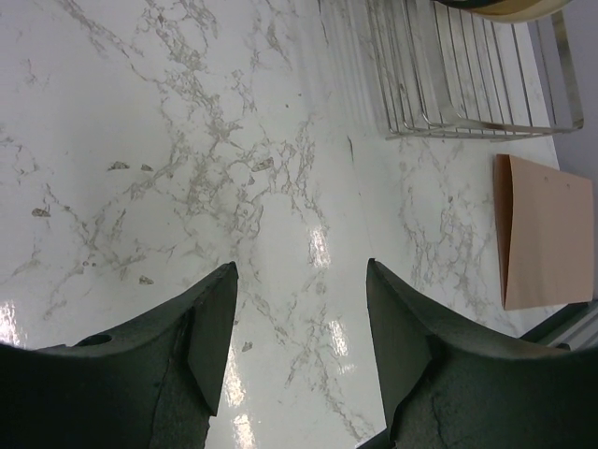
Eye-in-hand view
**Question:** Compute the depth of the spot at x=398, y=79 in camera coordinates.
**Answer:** Roughly 0.48 m

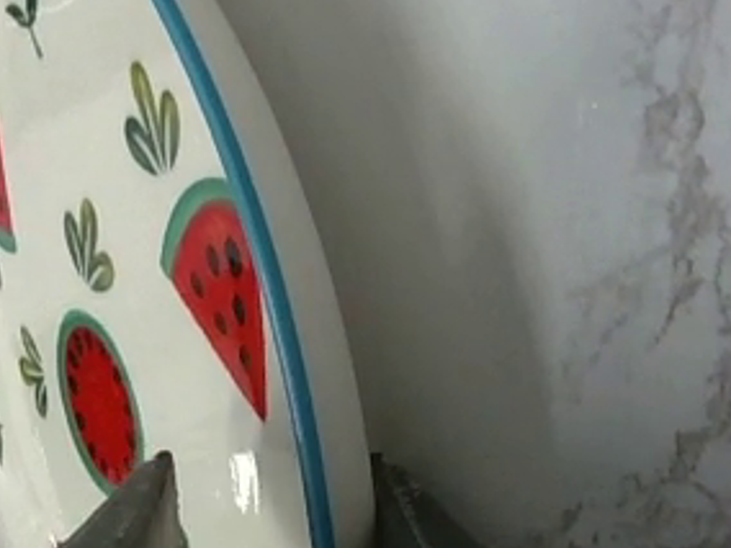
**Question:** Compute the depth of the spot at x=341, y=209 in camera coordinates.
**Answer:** Roughly 0.14 m

